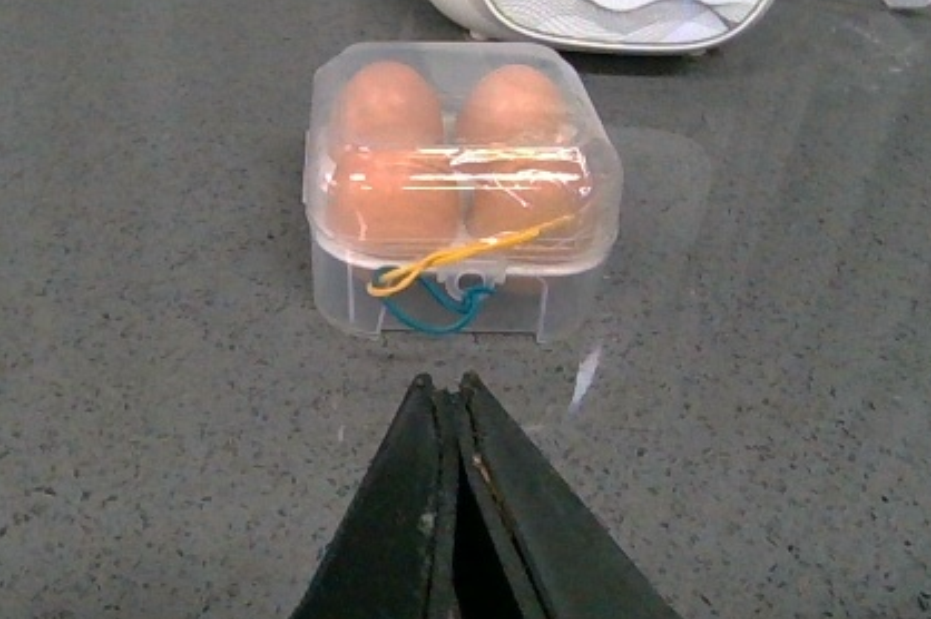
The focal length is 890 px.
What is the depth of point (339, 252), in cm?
28.2
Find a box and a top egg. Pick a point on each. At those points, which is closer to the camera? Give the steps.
Box: pixel (459, 161), depth ~ 27.4 cm
Top egg: pixel (386, 107), depth ~ 30.7 cm
Comparison: 27.4 < 30.7
Closer to the camera: box
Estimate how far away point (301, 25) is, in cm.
51.5
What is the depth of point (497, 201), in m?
0.273
